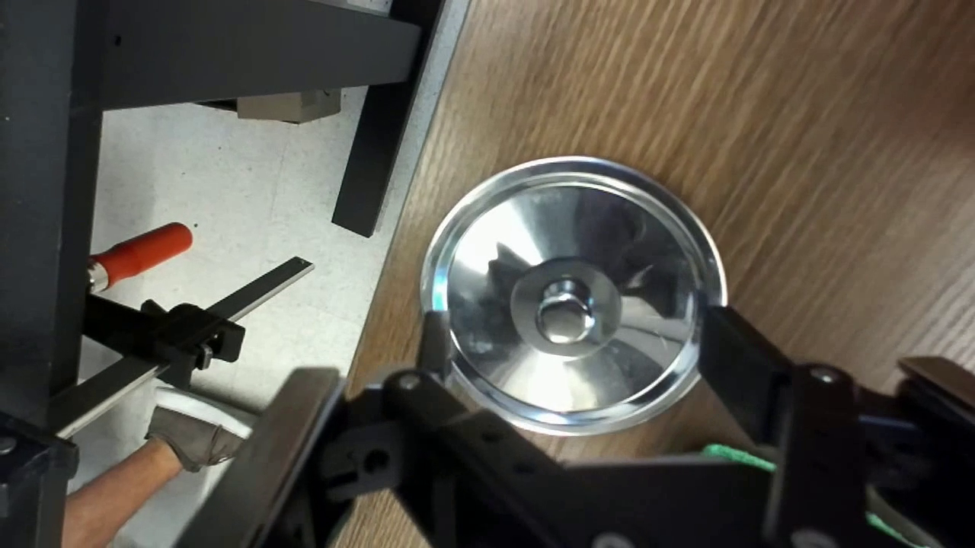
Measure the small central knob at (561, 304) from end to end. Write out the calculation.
Actual size: about 2.1 cm
Opposite edges: (557, 280), (569, 343)
Size in pixels = sqrt((569 - 557)^2 + (343 - 280)^2) = 64 px
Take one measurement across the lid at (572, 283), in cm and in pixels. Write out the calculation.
Actual size: about 9.8 cm
Opposite edges: (519, 165), (635, 423)
Size in pixels = sqrt((635 - 519)^2 + (423 - 165)^2) = 283 px
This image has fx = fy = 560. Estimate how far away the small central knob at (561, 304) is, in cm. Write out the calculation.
Depth = focal length * actual size / size in pixels = 560 * 2.1 / 64 = 18.4 cm
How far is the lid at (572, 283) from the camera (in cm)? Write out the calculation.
Depth = focal length * actual size / size in pixels = 560 * 9.8 / 283 = 19.4 cm
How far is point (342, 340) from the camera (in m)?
1.120
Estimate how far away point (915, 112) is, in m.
0.151
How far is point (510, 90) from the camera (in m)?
0.167
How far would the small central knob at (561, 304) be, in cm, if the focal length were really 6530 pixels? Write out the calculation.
Depth = focal length * actual size / size in pixels = 6530 * 2.1 / 64 = 214.3 cm
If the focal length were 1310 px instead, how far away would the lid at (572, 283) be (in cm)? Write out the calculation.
Depth = focal length * actual size / size in pixels = 1310 * 9.8 / 283 = 45.4 cm
